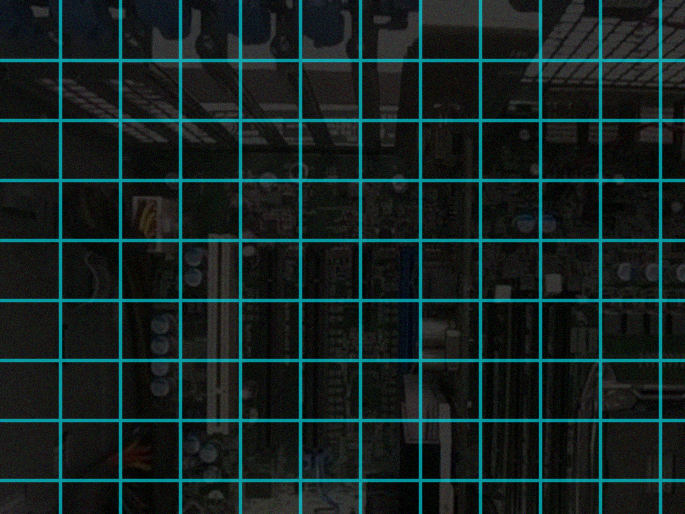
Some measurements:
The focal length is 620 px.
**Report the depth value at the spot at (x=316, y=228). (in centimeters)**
27.7 centimeters

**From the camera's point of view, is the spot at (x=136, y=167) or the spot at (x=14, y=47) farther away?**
the spot at (x=136, y=167)

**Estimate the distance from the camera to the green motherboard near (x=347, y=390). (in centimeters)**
27.2 centimeters

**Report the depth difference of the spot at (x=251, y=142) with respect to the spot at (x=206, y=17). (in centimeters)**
9.6 centimeters

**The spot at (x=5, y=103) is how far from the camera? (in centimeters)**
19.2 centimeters

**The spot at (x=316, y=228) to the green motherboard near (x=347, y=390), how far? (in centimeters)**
7.4 centimeters

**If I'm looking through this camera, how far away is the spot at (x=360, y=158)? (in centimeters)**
27.8 centimeters

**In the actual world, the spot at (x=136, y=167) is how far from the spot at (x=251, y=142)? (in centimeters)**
5.4 centimeters

